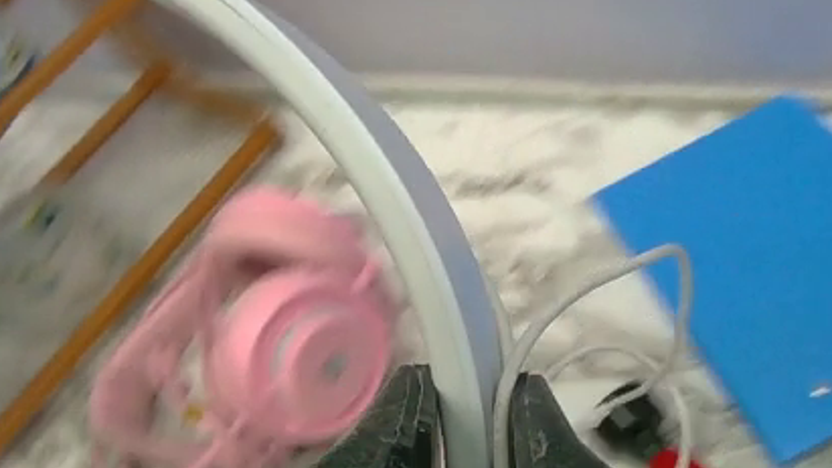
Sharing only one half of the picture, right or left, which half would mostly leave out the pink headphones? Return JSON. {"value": "right"}
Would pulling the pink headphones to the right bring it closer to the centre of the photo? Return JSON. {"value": "yes"}
